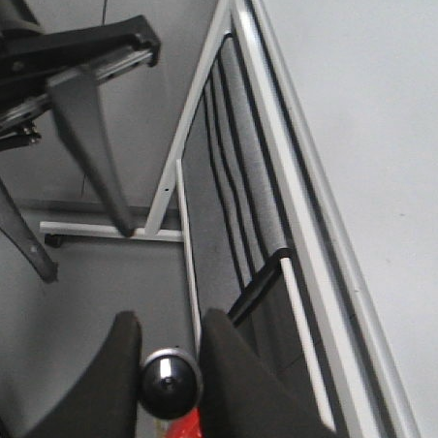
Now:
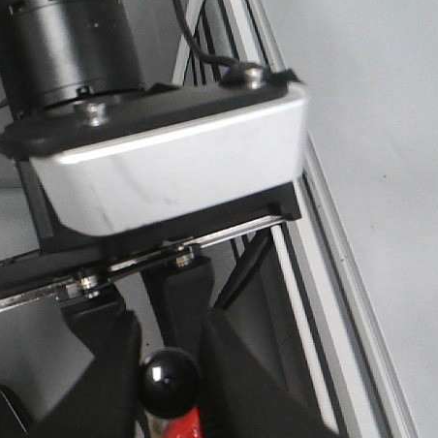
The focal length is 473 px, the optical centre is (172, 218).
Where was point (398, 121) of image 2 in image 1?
[417, 165]
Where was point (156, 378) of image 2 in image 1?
moved
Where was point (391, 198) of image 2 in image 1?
[407, 234]
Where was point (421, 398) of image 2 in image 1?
[430, 423]
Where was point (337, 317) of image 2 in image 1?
[347, 345]
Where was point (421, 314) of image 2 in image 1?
[432, 343]
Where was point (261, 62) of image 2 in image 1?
[278, 103]
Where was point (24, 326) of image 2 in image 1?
[12, 344]
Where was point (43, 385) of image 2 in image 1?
[26, 406]
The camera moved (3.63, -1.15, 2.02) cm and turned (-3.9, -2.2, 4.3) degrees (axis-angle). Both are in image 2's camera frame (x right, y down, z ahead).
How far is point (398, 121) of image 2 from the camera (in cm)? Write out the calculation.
In image 1: (417, 165)
Lens distortion: small
With the camera's turn undone = (417, 165) rotated by (3.9, 2.2, -4.3) degrees = (437, 111)
Disparity in x = 437 - 398 = 39 px
Pixels from centre = 437 - 172 = 265 px
Depth = (focal length * move right - pixels from centre * move ahead) / disparity = (473 * 3.63 - 265 * 2.02) / 39 = (1716.99 - 535.3) / 39 = 1181.69 / 39 = 30.3 cm
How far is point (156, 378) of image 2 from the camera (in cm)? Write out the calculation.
In image 1: it moved, so can't triangulate
Depth ≈ 9.5 cm
